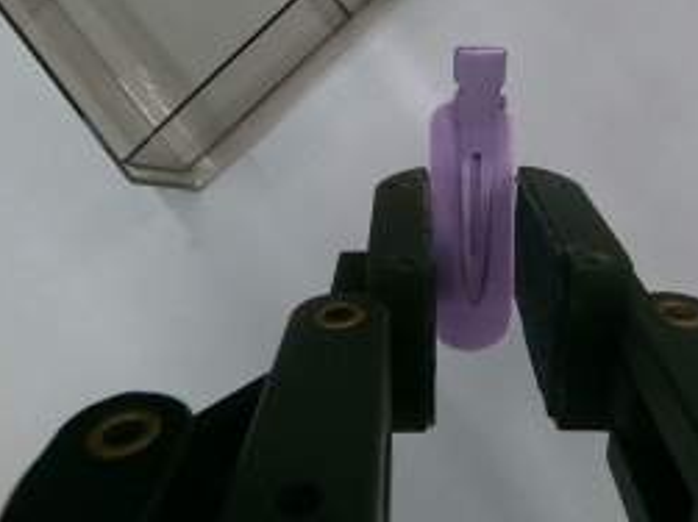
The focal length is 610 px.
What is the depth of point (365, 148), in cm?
16.5
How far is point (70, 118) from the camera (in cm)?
17.8
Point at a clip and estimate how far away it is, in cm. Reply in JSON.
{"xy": [471, 167], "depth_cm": 9.8}
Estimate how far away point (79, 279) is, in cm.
17.4
